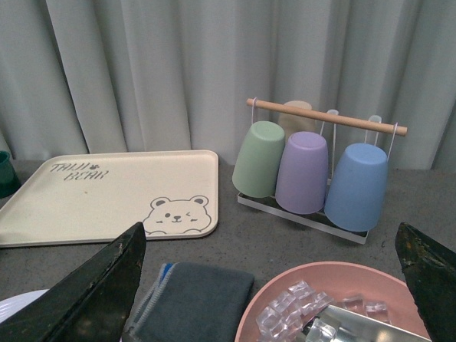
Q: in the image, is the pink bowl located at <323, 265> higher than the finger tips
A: no
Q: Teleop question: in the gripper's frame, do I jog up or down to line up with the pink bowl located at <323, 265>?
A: down
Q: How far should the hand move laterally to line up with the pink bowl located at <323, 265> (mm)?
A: 79 right
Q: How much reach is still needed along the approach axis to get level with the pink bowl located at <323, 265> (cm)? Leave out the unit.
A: 14.5
